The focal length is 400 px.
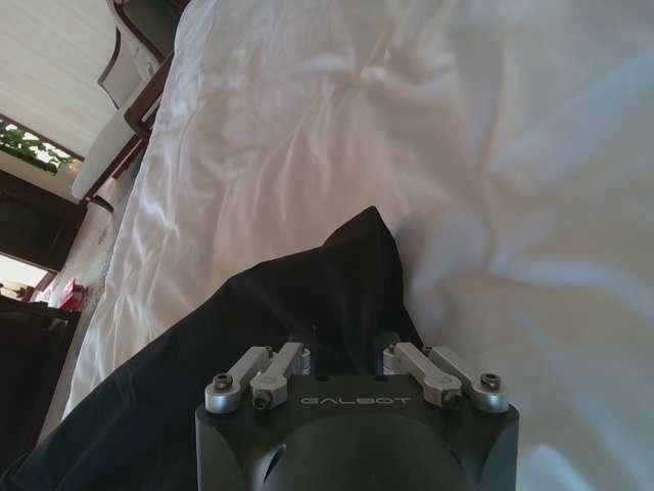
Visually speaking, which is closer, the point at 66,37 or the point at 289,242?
the point at 289,242

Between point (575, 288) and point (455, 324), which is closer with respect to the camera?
point (575, 288)

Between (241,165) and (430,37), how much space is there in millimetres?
271

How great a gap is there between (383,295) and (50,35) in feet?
13.698

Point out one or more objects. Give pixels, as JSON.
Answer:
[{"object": "black cloth", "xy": [268, 312]}]

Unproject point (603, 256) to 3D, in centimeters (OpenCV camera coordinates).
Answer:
(12.9, 0.3, 18.3)

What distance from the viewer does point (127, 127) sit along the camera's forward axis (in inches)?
123.77

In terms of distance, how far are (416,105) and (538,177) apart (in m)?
0.136

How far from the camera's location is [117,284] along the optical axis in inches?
26.29

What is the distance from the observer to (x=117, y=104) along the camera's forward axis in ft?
11.901

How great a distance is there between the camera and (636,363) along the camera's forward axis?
0.159 metres

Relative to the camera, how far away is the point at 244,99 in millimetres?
603

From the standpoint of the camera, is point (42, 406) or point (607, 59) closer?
point (607, 59)

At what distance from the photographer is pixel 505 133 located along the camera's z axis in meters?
0.253

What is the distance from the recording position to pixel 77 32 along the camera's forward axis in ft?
10.689

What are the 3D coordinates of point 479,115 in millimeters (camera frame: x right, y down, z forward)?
(108, -92, 275)

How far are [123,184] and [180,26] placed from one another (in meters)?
2.990

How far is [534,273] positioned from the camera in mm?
203
